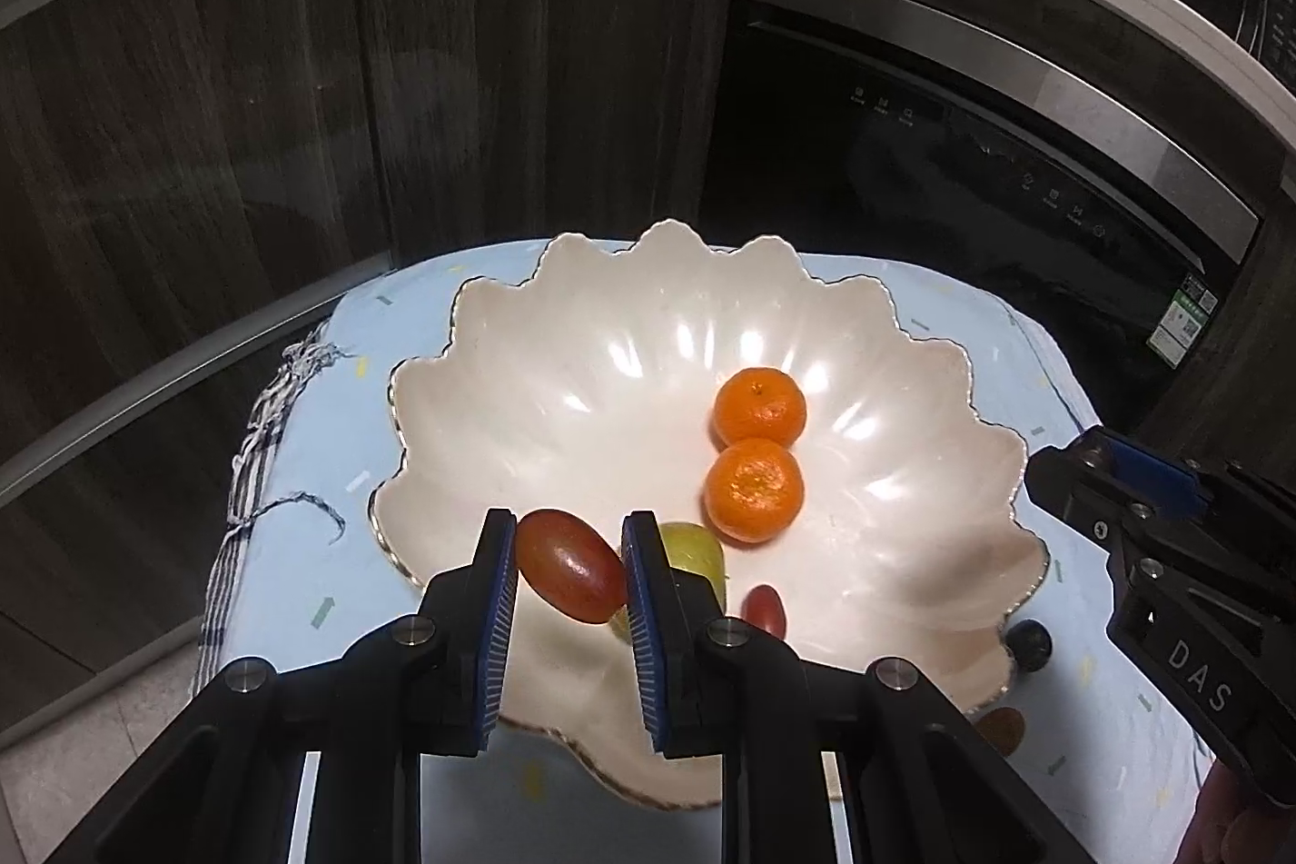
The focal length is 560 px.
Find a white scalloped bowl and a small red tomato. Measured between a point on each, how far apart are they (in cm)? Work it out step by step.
White scalloped bowl: pixel (573, 384), depth: about 28.4 cm
Small red tomato: pixel (563, 556), depth: about 10.9 cm
Gap across the image: about 3.5 cm
Depth gap = 28.4 - 10.9 = 17.5 cm
Total distance = sqrt(gap across the image^2 + depth gap^2) = sqrt(3.5^2 + 17.5^2) = 17.8 cm
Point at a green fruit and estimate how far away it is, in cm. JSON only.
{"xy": [694, 548], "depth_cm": 18.5}
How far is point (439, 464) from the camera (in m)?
0.216
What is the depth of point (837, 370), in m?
0.284
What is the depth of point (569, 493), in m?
0.254
